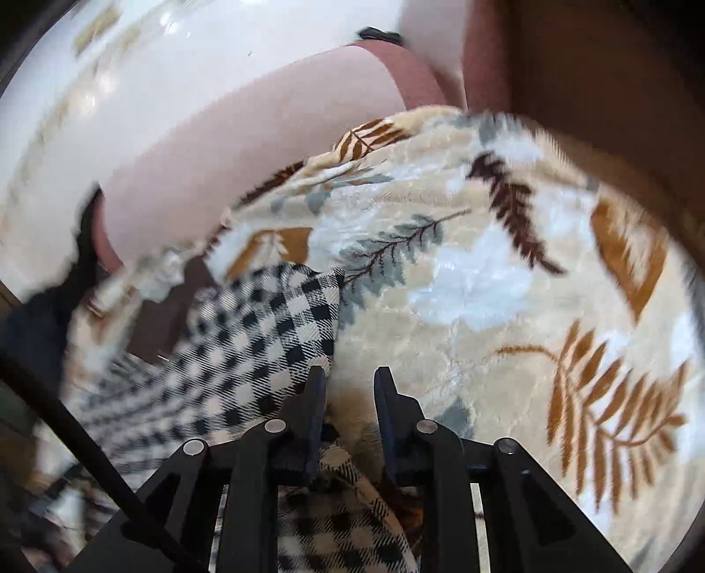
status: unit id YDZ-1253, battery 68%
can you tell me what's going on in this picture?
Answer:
a black two-fingered gripper is reaching toward a black and white checked cloth lying on a cream blanket with a leaf pattern, with something pink and padded behind it.
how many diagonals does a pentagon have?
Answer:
a pentagon has five diagonals.
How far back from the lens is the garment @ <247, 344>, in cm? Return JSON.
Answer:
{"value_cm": 20.5}
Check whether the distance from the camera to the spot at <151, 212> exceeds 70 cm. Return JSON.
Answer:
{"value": false}
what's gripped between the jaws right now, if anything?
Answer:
nothing, they look open
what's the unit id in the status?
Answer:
the unit id is YDZ-1253.
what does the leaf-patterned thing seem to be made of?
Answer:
soft fabric
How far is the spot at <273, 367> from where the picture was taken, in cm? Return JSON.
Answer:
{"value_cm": 18.2}
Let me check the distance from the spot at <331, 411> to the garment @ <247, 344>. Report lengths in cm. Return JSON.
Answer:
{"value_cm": 8.4}
